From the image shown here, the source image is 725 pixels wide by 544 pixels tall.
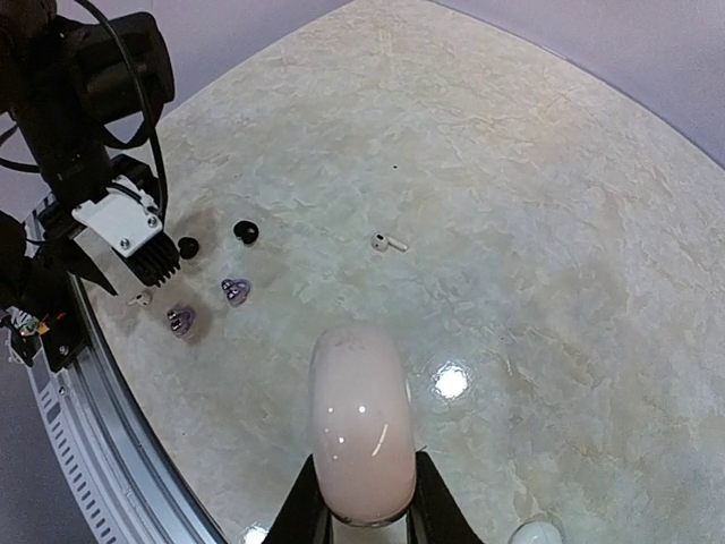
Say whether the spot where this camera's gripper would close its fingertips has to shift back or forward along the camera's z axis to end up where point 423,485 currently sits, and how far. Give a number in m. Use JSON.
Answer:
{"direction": "back", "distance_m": 0.020}

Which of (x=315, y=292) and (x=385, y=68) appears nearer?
(x=315, y=292)

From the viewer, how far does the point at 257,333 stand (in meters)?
0.340

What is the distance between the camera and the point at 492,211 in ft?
1.201

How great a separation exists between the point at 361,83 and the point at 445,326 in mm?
342

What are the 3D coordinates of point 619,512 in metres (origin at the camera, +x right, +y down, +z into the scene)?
(0.213, 0.202, 0.230)

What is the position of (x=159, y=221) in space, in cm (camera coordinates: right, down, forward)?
(-14.1, -3.4, 23.9)

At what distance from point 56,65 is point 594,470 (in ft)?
1.646

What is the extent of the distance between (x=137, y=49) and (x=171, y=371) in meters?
0.280

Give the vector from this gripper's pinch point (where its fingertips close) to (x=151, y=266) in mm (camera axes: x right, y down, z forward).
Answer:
(-145, -55, 141)

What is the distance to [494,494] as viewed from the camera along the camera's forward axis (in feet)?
0.843

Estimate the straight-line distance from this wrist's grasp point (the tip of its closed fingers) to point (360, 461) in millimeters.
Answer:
31

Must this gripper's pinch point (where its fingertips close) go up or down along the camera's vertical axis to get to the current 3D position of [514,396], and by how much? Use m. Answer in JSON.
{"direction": "down", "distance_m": 0.050}

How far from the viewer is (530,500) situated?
250mm

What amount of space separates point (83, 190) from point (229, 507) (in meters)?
0.282

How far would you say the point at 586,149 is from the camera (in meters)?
0.389

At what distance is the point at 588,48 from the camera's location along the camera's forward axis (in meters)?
0.438

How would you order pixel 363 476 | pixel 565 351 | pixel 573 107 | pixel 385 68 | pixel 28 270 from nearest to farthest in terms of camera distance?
pixel 363 476 → pixel 565 351 → pixel 28 270 → pixel 573 107 → pixel 385 68

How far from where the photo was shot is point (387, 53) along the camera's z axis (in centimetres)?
50.2

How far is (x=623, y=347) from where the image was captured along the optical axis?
0.290 m

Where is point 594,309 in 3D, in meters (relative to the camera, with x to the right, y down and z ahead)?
(0.210, 0.036, 0.310)

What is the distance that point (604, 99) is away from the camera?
42.5 centimetres

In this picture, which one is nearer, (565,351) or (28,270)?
(565,351)

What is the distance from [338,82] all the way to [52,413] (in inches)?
21.68

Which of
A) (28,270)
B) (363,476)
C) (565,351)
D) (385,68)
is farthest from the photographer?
(385,68)

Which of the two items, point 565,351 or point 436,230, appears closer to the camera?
point 565,351

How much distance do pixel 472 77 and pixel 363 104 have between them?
15.5 centimetres
